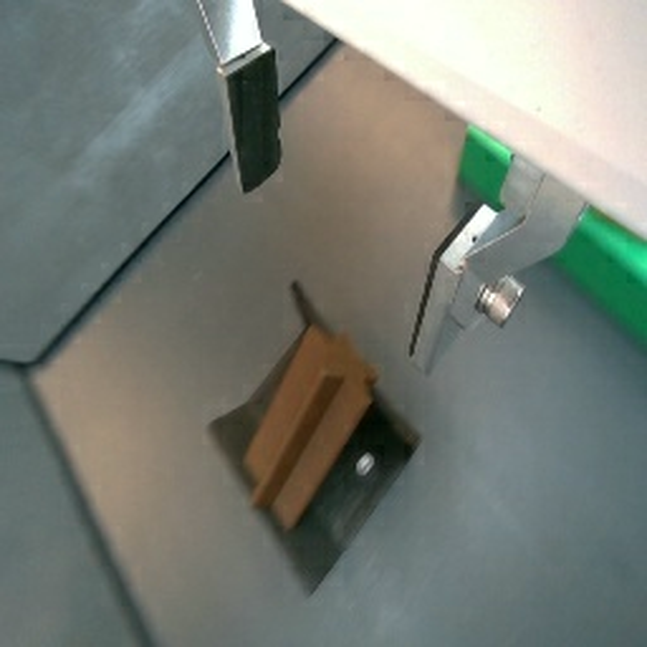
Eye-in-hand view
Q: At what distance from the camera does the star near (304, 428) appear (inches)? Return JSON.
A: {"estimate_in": 9.8}
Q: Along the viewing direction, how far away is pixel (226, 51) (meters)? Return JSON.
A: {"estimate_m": 0.135}
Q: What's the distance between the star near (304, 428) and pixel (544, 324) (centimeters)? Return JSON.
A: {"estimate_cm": 21.8}
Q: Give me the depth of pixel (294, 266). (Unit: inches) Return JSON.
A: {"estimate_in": 14.6}
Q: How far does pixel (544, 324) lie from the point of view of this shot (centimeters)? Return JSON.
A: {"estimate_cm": 32.6}
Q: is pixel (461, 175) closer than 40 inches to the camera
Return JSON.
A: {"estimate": true}
